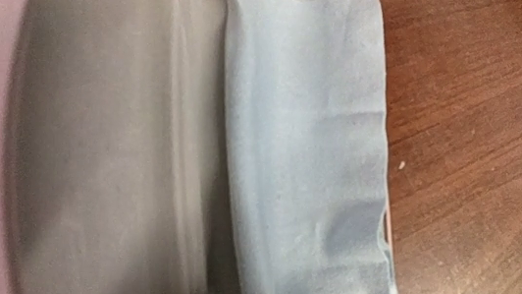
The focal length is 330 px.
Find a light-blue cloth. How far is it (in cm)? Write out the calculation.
Pixel: (307, 140)
Edge pixels: (229, 174), (386, 165)
Apparent size = √((386 - 229)² + (174 - 165)²) = 157 px
True size ≈ 5.3 cm
Depth = focal length × true size / apparent size = 330 × 5.3 / 157 = 11.1 cm
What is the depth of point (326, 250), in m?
0.113
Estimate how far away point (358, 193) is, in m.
0.111
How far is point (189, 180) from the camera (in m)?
0.116
